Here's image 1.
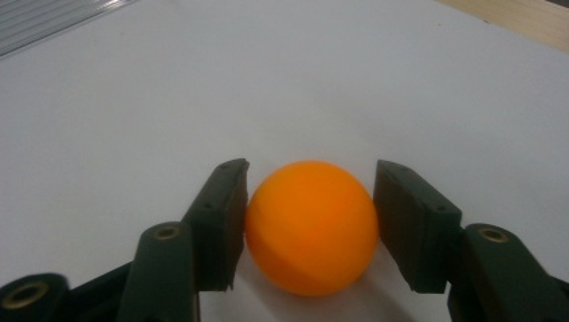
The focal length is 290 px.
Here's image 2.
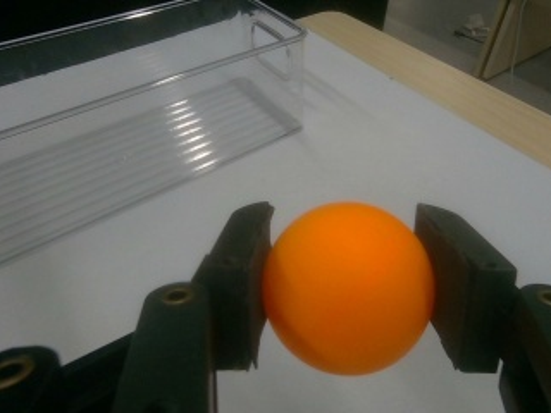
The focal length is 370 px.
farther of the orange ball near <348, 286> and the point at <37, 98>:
The point at <37, 98>.
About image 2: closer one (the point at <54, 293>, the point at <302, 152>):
The point at <54, 293>.
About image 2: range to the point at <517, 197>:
23.0 cm.
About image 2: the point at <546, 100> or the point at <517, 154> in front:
The point at <517, 154>.
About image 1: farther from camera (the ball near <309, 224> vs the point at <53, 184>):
The point at <53, 184>.
